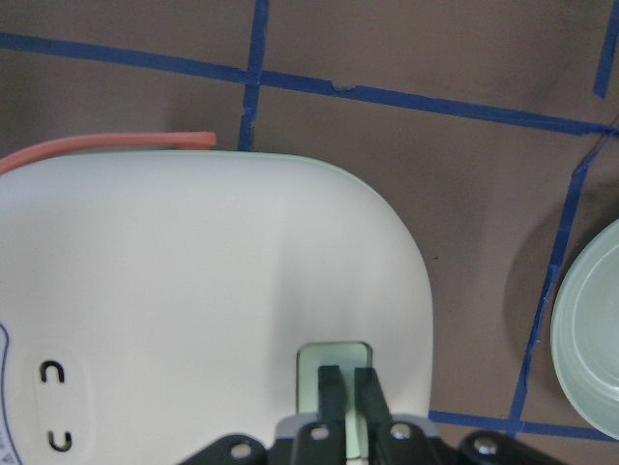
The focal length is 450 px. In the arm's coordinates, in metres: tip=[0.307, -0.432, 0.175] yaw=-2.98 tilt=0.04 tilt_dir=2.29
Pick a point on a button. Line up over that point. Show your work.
Button: at (311, 361)
Spot straight below the gripper: (322, 279)
Gap right in the picture ~ -0.011 m
Gap up in the picture ~ 0.013 m, after correcting for the viewing angle (in raw pixels, the point is below the landing spot)
Picture right, in the arm's axes = (cos(yaw), sin(yaw)) = (cos(-2.98), sin(-2.98)) = (-0.987, -0.161)
Picture up, in the arm's axes = (-sin(yaw), cos(yaw)) = (0.161, -0.987)
Move = gap right * picture right + gap up * picture up = -0.011 * (-0.987, -0.161) + 0.013 * (0.161, -0.987) = (0.013, -0.011) m
New position = tip + move = (0.307, -0.432) + (0.013, -0.011) = (0.320, -0.443) m
Distance to move = sqrt(0.013**2 + (-0.011)**2) = 0.017 m
Lined up before moving (within 0.02 m)? 0.017 < 0.02, so yes
